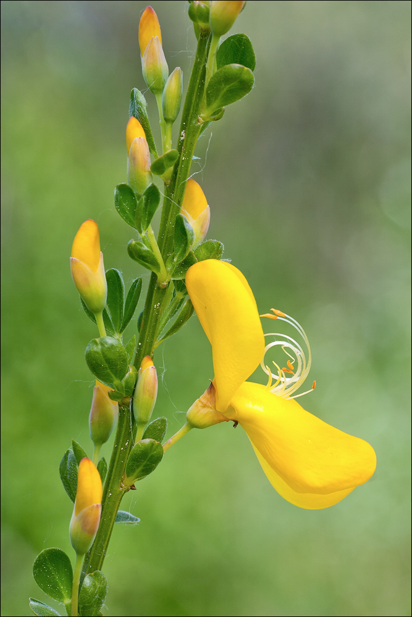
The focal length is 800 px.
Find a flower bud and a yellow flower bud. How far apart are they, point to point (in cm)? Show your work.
Flower bud: pixel (86, 507), depth ≈ 9.4 cm
Yellow flower bud: pixel (89, 266), depth ≈ 10.0 cm
Offset across the image ≈ 2.9 cm
Depth offset = 10.0 − 9.4 = 0.6 cm
Total distance = √(offset across the image² + depth offset²) = √(2.9² + 0.6²) = 3.0 cm
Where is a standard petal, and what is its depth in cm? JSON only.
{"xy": [227, 323], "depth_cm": 10.0}
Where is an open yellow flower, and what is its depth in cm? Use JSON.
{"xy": [269, 408], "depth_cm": 10.5}
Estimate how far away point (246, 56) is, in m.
0.101
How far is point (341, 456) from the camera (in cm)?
10.4
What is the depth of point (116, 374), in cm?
9.9
